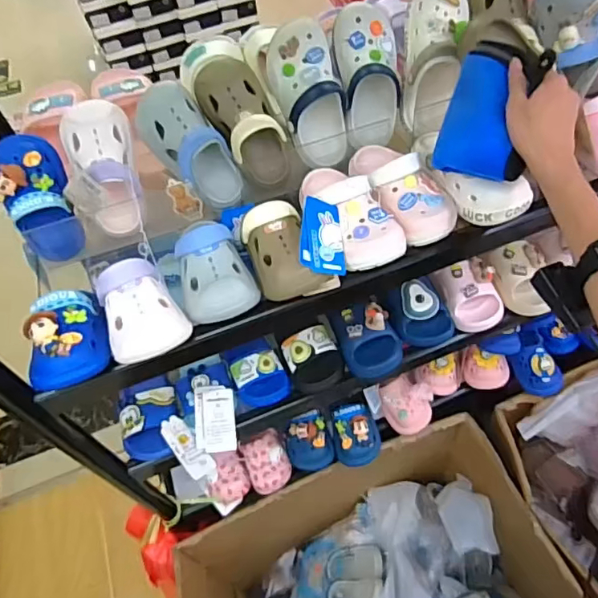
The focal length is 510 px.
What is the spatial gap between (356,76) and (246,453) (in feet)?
2.242

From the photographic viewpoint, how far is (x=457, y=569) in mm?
1188

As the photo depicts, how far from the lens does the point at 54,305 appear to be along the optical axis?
0.576 m

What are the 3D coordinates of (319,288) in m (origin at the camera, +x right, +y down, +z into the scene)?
(0.028, -0.014, 0.598)

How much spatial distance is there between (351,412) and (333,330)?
0.649ft

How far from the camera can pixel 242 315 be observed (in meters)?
0.593

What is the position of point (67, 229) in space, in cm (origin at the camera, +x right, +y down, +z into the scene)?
(-30.1, -9.5, 70.2)

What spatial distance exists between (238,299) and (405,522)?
0.799 m

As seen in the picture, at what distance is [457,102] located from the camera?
600 mm

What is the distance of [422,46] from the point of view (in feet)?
2.287

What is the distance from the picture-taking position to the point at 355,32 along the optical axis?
26.95 inches

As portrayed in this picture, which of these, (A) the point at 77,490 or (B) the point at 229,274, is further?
(A) the point at 77,490

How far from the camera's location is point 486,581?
46.53 inches

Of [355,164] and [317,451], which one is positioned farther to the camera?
[317,451]

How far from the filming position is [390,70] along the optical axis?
0.696 metres

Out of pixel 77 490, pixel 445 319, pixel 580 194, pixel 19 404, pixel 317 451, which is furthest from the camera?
pixel 77 490

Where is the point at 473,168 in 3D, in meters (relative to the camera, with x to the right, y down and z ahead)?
(0.205, -0.153, 0.576)

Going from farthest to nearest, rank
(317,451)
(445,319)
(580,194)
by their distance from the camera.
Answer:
(317,451), (445,319), (580,194)

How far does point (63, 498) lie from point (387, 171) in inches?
63.79

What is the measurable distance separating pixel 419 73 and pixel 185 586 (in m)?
0.919

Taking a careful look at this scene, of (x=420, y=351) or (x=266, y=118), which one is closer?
(x=266, y=118)

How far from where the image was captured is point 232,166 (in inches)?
27.68

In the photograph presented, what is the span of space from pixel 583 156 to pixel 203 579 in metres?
0.982
